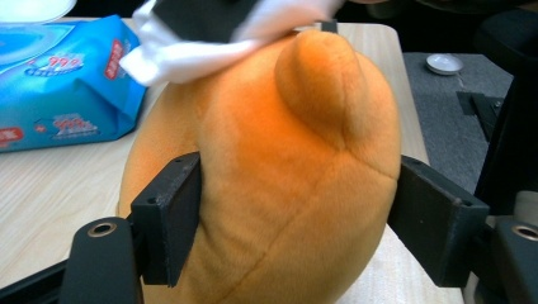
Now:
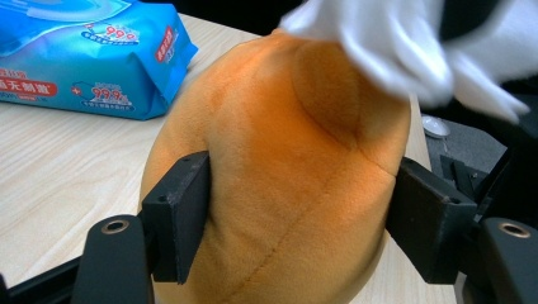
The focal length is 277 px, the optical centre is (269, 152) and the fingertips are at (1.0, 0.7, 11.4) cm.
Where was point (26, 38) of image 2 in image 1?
out of view
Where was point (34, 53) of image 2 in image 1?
out of view
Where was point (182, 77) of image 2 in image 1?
[144, 88]
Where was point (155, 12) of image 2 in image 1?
[98, 28]
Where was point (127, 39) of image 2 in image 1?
[72, 66]
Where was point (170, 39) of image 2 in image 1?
[120, 52]
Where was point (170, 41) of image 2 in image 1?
[120, 54]
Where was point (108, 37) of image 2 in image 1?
[52, 68]
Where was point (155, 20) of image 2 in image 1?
[99, 38]
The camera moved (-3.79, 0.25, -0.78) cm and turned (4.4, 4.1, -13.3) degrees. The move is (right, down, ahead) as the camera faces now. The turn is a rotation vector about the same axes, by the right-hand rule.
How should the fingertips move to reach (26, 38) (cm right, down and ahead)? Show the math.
In image 1: out of view, so can't triangulate
Depth ≈ 19.2 cm
Right of the camera ≈ -17.0 cm
Down from the camera ≈ -8.0 cm
Offset = (right, down, depth) - fingertips = (-17.0, -8.0, 19.2) - (1.0, 0.7, 11.4) = (-18.0, -8.7, 7.8) cm
Between the fingers? no
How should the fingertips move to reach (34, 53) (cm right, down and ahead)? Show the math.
In image 1: out of view, so can't triangulate
Depth ≈ 19.4 cm
Right of the camera ≈ -16.6 cm
Down from the camera ≈ -7.0 cm
Offset = (right, down, depth) - fingertips = (-16.6, -7.0, 19.4) - (1.0, 0.7, 11.4) = (-17.6, -7.7, 8.0) cm
Between the fingers? no
